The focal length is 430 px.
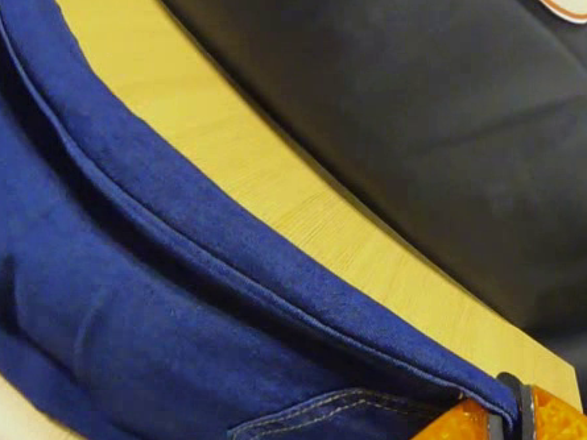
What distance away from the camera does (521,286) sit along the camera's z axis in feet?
1.570

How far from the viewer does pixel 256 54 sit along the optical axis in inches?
18.80

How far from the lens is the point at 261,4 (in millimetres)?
431

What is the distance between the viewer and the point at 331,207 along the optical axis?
48.7 cm

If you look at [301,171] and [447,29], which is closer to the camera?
[447,29]

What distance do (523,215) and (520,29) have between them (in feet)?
0.782

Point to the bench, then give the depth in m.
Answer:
(236, 137), 0.468 m

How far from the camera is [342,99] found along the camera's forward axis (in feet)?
1.440

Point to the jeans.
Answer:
(91, 295)

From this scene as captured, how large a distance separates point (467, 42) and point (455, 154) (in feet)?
0.452

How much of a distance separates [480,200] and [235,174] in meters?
0.272

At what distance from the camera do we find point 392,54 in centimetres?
38.1

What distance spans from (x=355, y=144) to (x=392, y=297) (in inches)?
7.61

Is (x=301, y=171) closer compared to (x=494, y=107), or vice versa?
(x=494, y=107)

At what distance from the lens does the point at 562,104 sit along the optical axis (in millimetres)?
340

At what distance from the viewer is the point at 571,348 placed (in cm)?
51.3

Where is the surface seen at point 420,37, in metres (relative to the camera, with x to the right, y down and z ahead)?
(0.106, -0.199, 0.359)

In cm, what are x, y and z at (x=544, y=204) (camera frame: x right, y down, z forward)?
(27.5, -1.8, 40.6)
